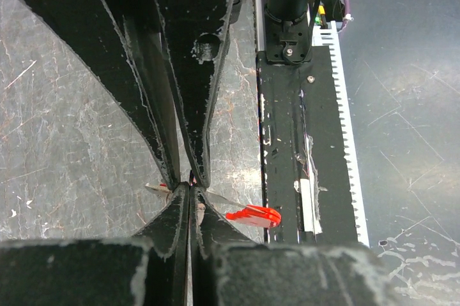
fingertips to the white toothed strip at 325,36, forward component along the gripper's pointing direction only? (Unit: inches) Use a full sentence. The forward distance from the fingertips along the gripper's axis to the white toothed strip at 325,36 is 13.7in.
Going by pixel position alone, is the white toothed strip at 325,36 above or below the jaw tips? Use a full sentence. In the shot, the white toothed strip at 325,36 is above the jaw tips.
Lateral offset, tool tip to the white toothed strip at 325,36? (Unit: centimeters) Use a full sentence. The left/right gap between the gripper fingers and the white toothed strip at 325,36 measures 21.8cm right.
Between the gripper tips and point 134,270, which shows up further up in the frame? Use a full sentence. In the frame, the gripper tips appear further up.
